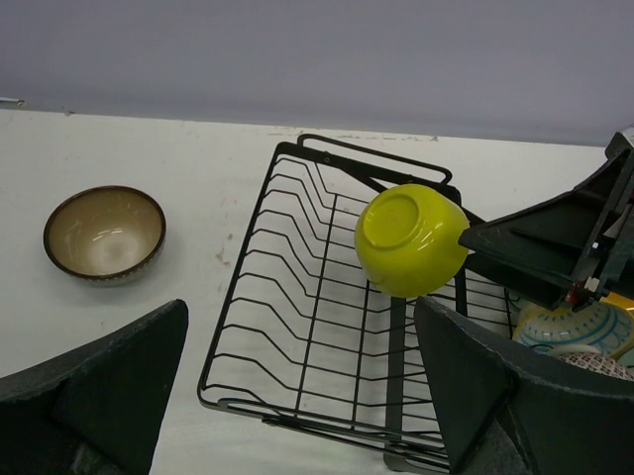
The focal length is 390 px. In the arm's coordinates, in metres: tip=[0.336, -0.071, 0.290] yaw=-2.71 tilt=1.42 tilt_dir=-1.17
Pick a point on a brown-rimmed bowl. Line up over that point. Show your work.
Brown-rimmed bowl: pixel (104, 235)
Going straight down, the gripper lands at: (261, 416)
Error right in the image ≈ -0.185 m
Error up in the image ≈ 0.175 m
Image right, in the arm's axes = (cos(yaw), sin(yaw)) = (cos(-2.71), sin(-2.71)) = (-0.908, -0.418)
Image up, in the arm's axes = (-sin(yaw), cos(yaw)) = (0.418, -0.908)
Move = error right × image right + error up × image up = -0.185 × (-0.908, -0.418) + 0.175 × (0.418, -0.908) = (0.241, -0.082) m
New position = tip + move = (0.336, -0.071) + (0.241, -0.082) = (0.577, -0.153) m
Distance to move = √(0.241² + (-0.082)²) = 0.255 m
Lined up to begin with (within 0.02 m)? 0.255 ≥ 0.02, so no
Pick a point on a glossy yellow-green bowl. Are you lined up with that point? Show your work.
Glossy yellow-green bowl: pixel (410, 228)
Going straight down, the gripper lands at: (261, 416)
Error right in the image ≈ 0.104 m
Error up in the image ≈ 0.124 m
Image right, in the arm's axes = (cos(yaw), sin(yaw)) = (cos(-2.71), sin(-2.71)) = (-0.908, -0.418)
Image up, in the arm's axes = (-sin(yaw), cos(yaw)) = (0.418, -0.908)
Move = error right × image right + error up × image up = 0.104 × (-0.908, -0.418) + 0.124 × (0.418, -0.908) = (-0.043, -0.156) m
New position = tip + move = (0.336, -0.071) + (-0.043, -0.156) = (0.293, -0.227) m
Distance to move = √((-0.043)² + (-0.156)²) = 0.162 m
Lined up (within 0.02 m)? 0.162 ≥ 0.02, so no
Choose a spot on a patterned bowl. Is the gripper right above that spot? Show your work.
Patterned bowl: pixel (604, 327)
Going straight down, the gripper lands at: (261, 416)
Error right in the image ≈ 0.330 m
Error up in the image ≈ 0.074 m
Image right, in the arm's axes = (cos(yaw), sin(yaw)) = (cos(-2.71), sin(-2.71)) = (-0.908, -0.418)
Image up, in the arm's axes = (-sin(yaw), cos(yaw)) = (0.418, -0.908)
Move = error right × image right + error up × image up = 0.330 × (-0.908, -0.418) + 0.074 × (0.418, -0.908) = (-0.269, -0.205) m
New position = tip + move = (0.336, -0.071) + (-0.269, -0.205) = (0.067, -0.276) m
Distance to move = √((-0.269)² + (-0.205)²) = 0.338 m
Lined up (within 0.02 m)? 0.338 ≥ 0.02, so no
